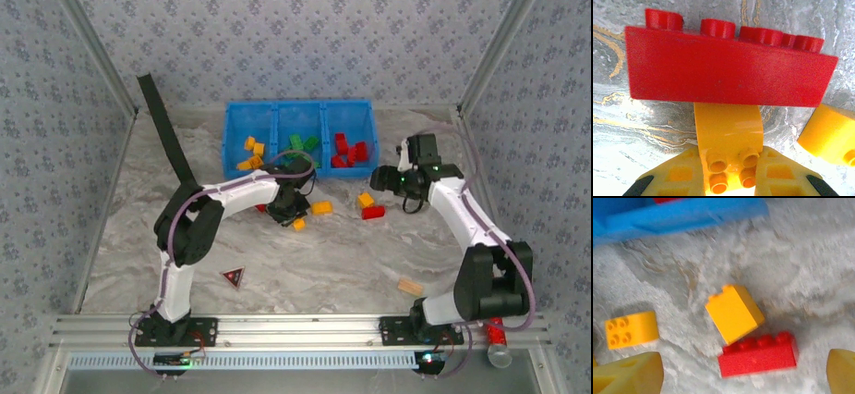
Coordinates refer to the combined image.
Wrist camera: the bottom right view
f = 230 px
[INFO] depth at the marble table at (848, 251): 19 cm
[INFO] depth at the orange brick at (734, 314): 19 cm
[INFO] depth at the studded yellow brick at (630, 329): 24 cm
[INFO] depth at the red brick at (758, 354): 18 cm
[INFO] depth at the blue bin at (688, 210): 18 cm
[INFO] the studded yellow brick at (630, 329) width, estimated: 3 cm
